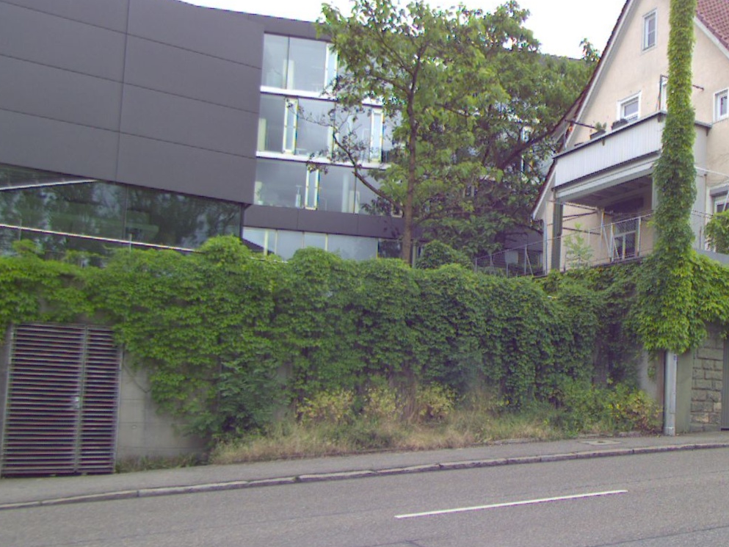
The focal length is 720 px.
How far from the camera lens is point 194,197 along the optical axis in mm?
18029

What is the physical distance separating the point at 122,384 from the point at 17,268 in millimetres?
2179

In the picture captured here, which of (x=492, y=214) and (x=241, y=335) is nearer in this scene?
(x=241, y=335)

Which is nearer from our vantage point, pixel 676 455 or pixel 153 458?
pixel 676 455

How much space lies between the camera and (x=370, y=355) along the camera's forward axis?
13169 mm

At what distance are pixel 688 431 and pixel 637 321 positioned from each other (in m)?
2.39

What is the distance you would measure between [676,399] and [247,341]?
9010mm

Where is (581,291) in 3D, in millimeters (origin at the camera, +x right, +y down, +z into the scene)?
(4720, 350, 15291)

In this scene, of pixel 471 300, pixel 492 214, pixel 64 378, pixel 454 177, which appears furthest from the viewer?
pixel 492 214

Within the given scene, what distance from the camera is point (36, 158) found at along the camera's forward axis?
16.4m

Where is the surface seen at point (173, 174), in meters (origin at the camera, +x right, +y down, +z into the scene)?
(-4.24, -2.12, 17.44)

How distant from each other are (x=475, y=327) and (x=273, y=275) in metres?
4.15

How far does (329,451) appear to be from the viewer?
11380mm

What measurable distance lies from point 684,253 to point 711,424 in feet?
12.4

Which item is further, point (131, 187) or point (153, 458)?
point (131, 187)

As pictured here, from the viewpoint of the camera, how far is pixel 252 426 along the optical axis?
11761 millimetres

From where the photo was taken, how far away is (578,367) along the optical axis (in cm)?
1509

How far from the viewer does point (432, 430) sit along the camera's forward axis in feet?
40.1

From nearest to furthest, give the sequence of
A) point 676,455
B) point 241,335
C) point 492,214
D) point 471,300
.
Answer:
1. point 676,455
2. point 241,335
3. point 471,300
4. point 492,214

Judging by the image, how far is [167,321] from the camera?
1212 cm

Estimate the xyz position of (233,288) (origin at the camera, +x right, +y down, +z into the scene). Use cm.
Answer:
(-212, 26, 1234)

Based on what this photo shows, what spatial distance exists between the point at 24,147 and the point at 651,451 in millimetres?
13740

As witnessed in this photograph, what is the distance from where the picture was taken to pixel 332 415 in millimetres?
12441
